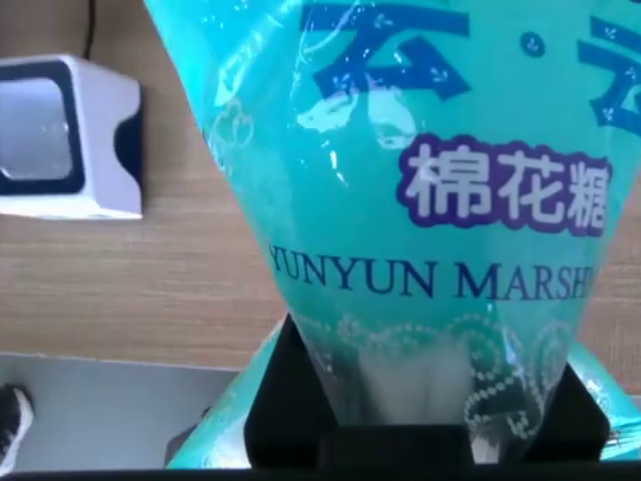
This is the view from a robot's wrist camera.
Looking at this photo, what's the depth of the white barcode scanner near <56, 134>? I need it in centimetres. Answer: 31.4 cm.
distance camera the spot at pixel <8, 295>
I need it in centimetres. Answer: 41.2 cm.
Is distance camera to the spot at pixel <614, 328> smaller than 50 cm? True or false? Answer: True.
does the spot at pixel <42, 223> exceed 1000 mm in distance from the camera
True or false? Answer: False.
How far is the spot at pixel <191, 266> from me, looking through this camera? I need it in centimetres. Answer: 35.9 cm.
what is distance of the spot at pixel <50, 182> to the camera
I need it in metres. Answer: 0.319 m.
